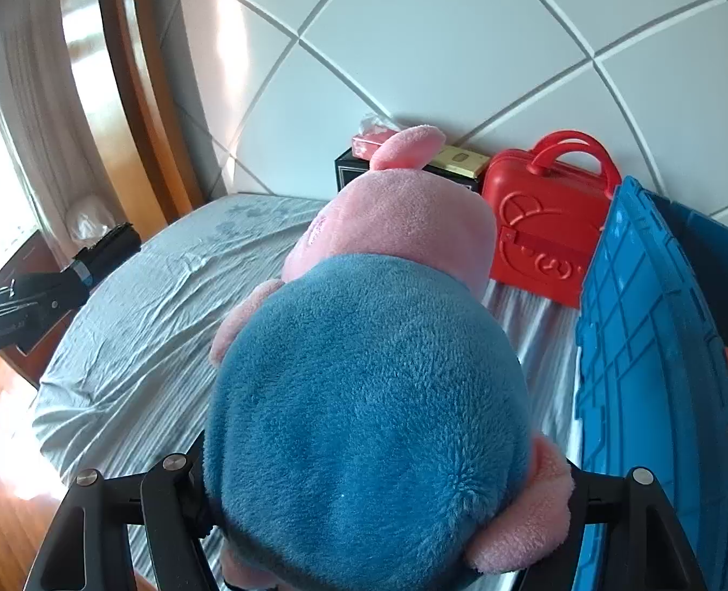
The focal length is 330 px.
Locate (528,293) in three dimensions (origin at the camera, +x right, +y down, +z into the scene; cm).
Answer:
(31.5, -0.5, 58.3)

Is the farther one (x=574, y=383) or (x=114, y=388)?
(x=114, y=388)

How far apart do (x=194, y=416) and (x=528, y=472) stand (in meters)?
0.522

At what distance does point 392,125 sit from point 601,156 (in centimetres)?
37.2

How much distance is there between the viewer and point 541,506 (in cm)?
5.3

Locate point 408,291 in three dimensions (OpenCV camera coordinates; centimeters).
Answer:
(1.1, -0.1, 8.4)

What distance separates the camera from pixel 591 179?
1.393ft

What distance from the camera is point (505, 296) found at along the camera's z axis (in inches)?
22.91

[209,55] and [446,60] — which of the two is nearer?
[446,60]

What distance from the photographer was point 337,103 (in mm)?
664

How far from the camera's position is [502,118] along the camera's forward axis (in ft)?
1.801

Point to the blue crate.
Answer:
[657, 368]

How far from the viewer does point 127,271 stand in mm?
745

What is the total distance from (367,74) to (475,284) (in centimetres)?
65.6

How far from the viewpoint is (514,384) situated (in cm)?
7.4

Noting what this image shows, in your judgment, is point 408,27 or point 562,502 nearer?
point 562,502

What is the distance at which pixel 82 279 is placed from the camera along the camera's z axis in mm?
194

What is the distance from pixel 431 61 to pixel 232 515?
0.705 meters
